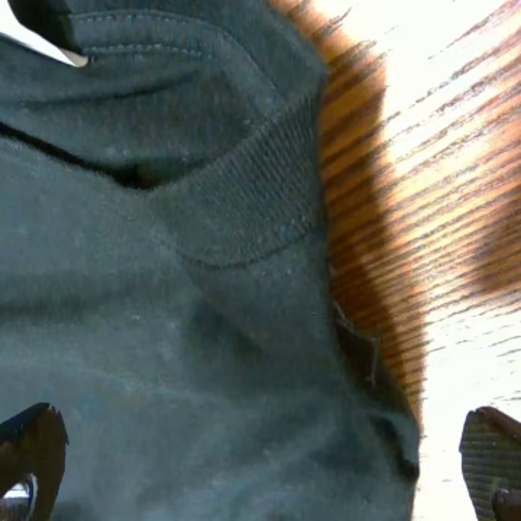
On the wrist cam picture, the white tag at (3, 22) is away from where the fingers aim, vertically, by 8 centimeters up.
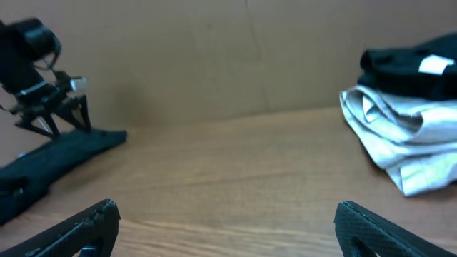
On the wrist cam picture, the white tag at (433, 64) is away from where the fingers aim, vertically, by 2 centimeters up.
